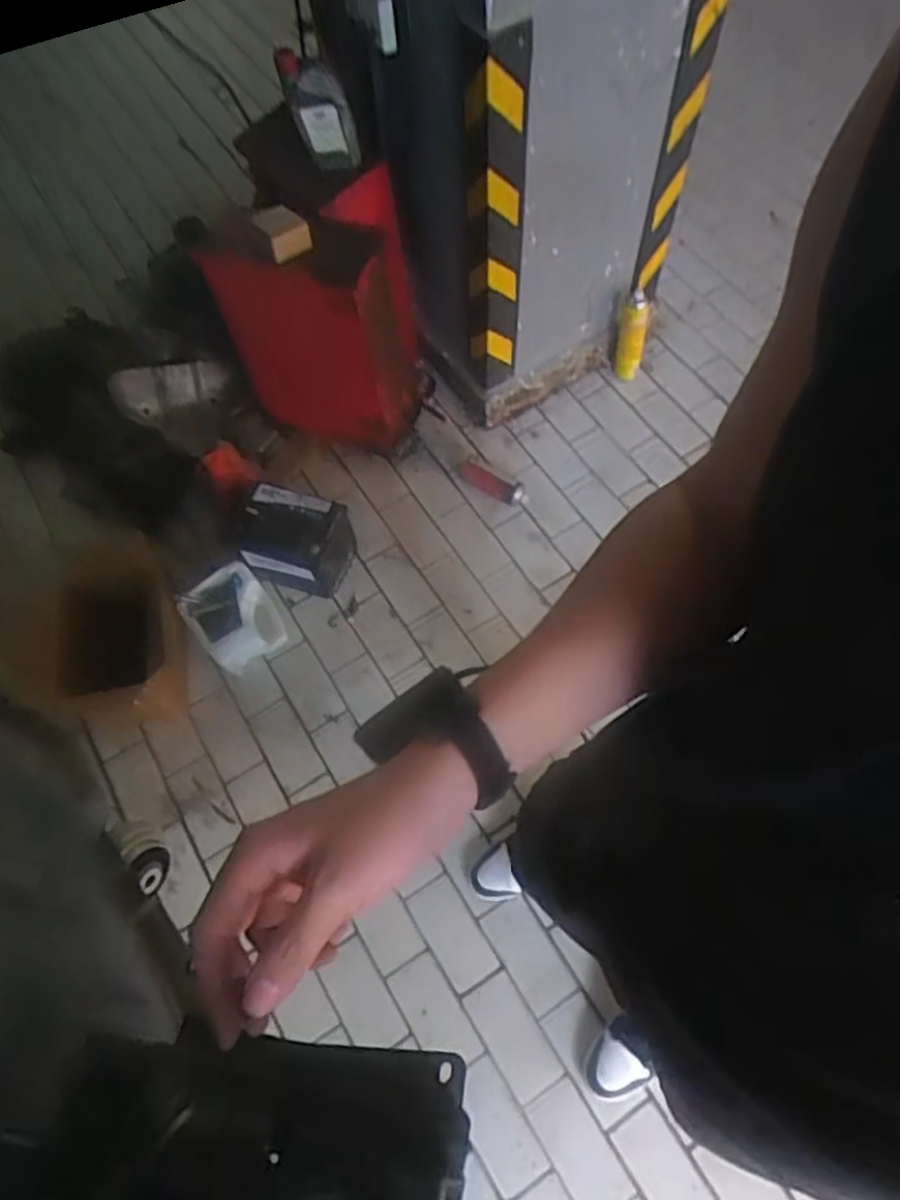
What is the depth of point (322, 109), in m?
1.39
